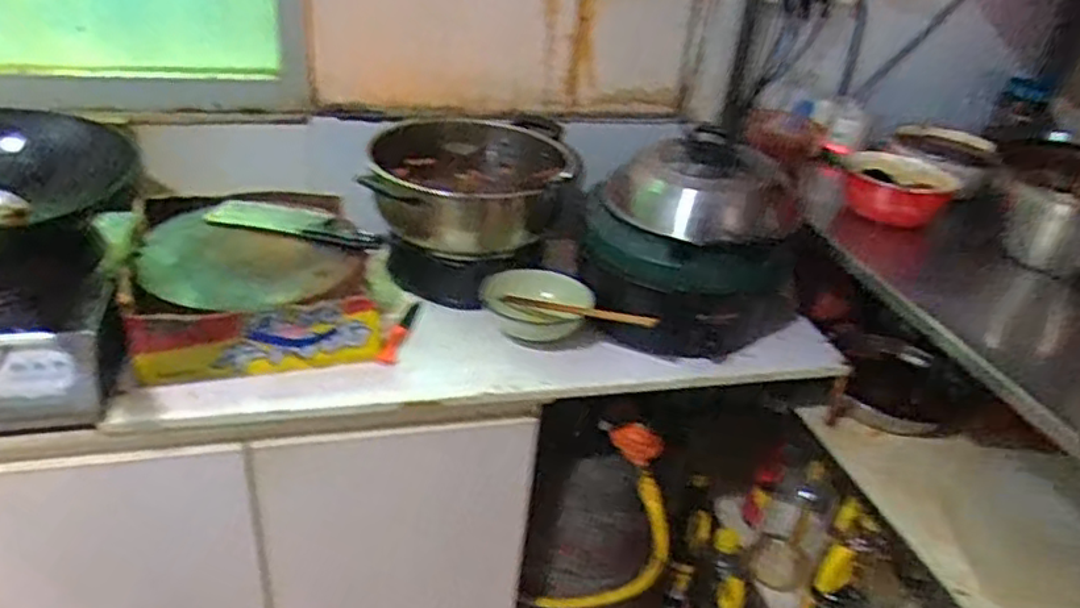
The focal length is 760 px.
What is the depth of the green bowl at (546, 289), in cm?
116.6
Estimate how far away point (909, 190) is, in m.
1.220
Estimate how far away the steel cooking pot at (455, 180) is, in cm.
124.9
